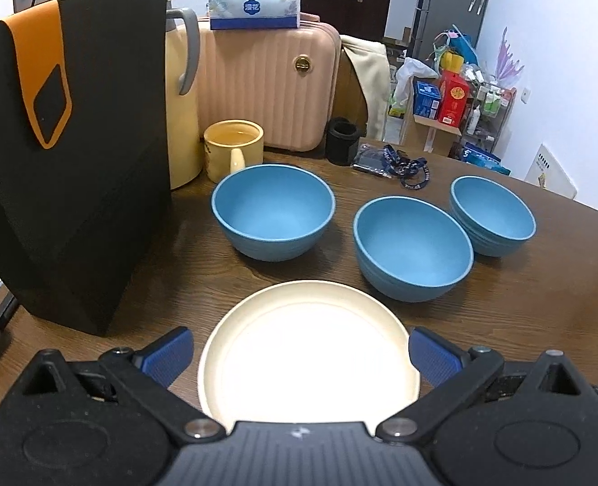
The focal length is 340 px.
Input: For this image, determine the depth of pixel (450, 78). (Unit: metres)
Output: 1.633 metres
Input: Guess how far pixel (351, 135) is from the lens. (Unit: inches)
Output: 21.7 inches
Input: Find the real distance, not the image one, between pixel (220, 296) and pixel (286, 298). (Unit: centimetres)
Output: 8.2 centimetres
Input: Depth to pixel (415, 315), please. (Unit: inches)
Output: 14.8 inches
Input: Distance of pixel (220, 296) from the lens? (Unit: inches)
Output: 14.7 inches
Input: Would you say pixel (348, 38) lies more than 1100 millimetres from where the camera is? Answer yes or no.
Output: No
